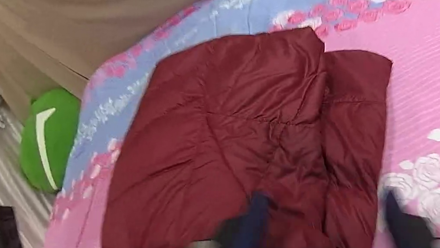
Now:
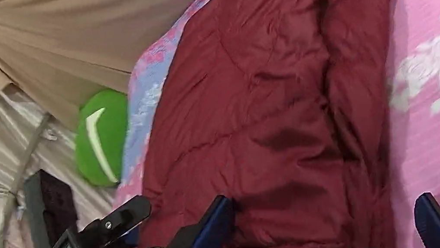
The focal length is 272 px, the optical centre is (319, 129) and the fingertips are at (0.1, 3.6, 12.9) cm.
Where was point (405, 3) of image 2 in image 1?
[393, 107]
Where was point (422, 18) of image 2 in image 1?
[409, 131]
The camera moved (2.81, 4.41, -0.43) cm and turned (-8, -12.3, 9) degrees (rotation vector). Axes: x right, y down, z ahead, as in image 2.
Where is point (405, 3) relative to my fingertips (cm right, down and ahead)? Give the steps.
In image 1: (393, 107)
Lens distortion: too large to triangulate
Depth by eye ≈ 19.4 cm
Right of the camera ≈ 6.9 cm
Down from the camera ≈ -10.2 cm
From the fingertips = (right, down, depth) - fingertips = (6.9, -10.2, 19.4) - (0.1, 3.6, 12.9) = (6.8, -13.8, 6.5) cm
Would closing now pinch that exact spot? no
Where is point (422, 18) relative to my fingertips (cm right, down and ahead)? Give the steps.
In image 1: (409, 131)
Lens distortion: too large to triangulate
Depth by eye ≈ 17.7 cm
Right of the camera ≈ 7.5 cm
Down from the camera ≈ -8.1 cm
From the fingertips = (right, down, depth) - fingertips = (7.5, -8.1, 17.7) - (0.1, 3.6, 12.9) = (7.4, -11.7, 4.8) cm
Would closing now pinch that exact spot? no
